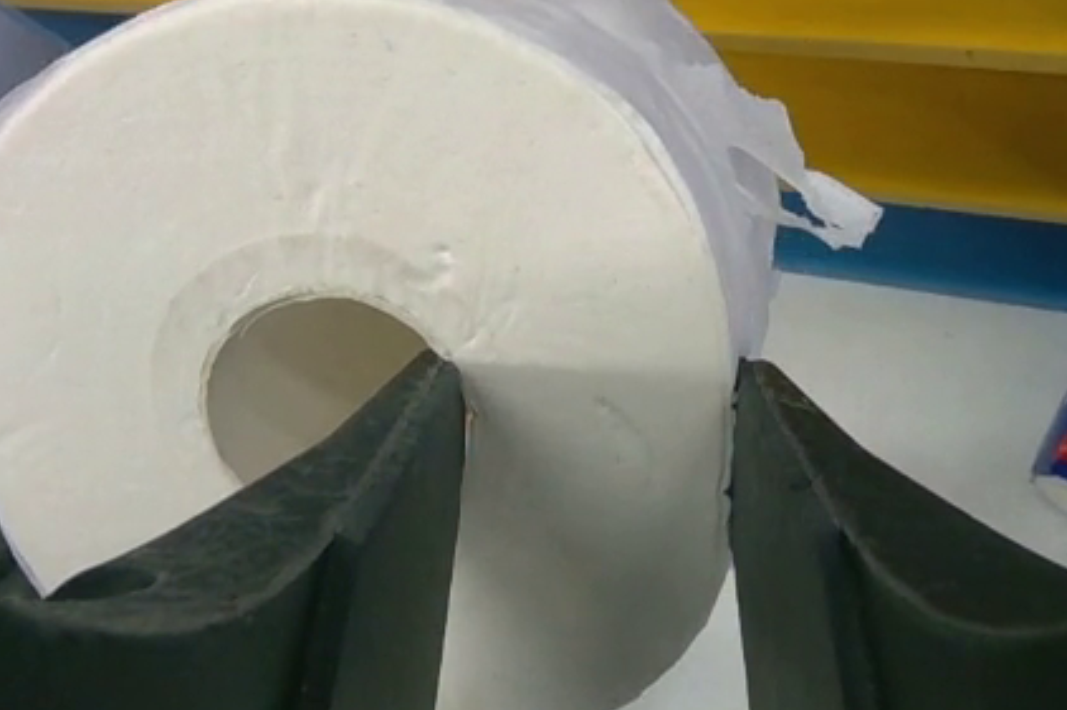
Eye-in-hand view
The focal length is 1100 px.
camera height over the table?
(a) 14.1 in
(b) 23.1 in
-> (b)
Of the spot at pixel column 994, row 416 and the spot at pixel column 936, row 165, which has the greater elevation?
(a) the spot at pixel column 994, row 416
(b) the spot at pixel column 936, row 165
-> (b)
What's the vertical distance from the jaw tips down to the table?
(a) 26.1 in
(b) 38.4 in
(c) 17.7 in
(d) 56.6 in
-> (c)
